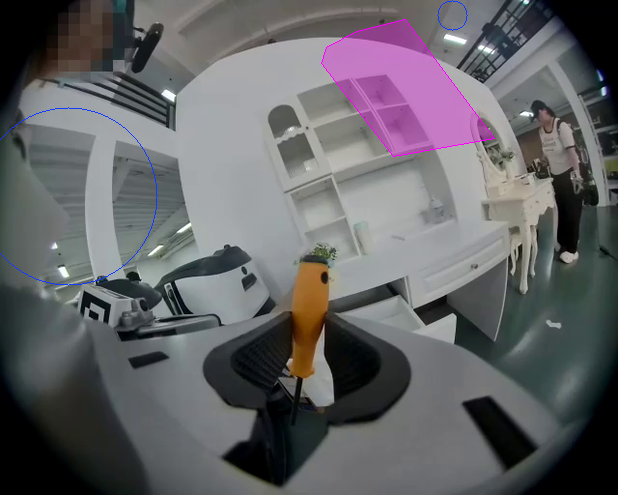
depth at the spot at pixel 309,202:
105.5 cm
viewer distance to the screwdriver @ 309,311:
10.6 cm
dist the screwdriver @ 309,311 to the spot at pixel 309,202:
101.5 cm
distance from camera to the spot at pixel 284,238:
112.0 cm
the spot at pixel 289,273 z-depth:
115.2 cm
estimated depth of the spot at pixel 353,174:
90.6 cm
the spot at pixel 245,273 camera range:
82.8 cm
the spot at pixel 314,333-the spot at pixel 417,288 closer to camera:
the spot at pixel 314,333
